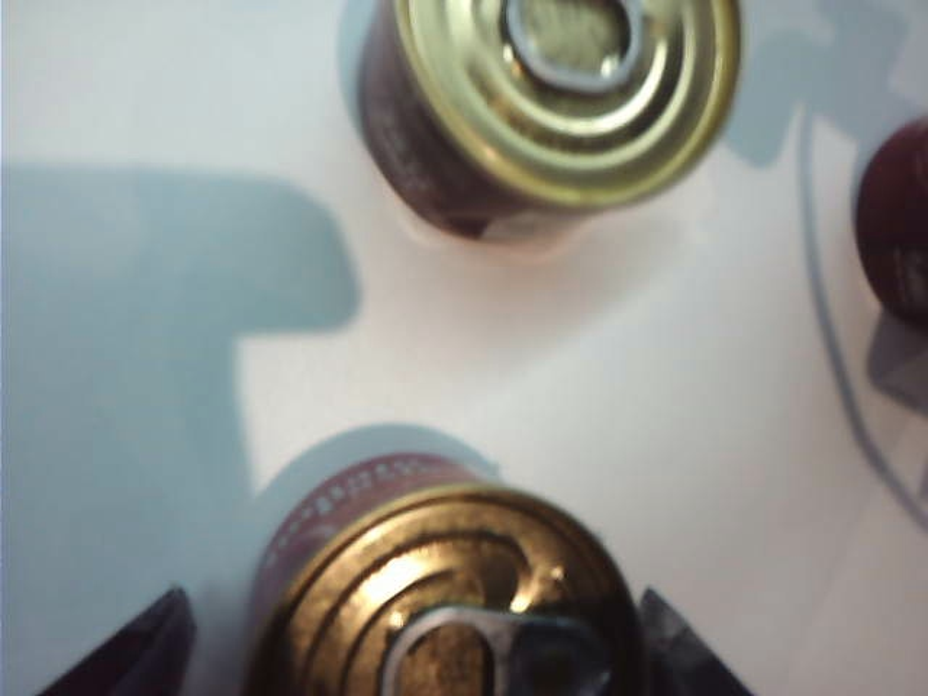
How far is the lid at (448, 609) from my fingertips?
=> 1.0 cm
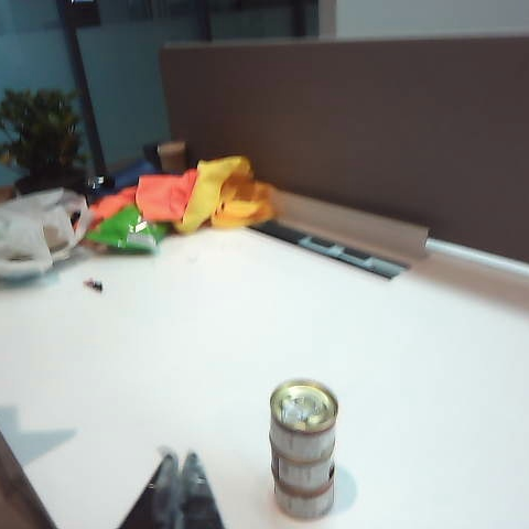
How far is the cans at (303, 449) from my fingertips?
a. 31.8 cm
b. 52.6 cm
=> a
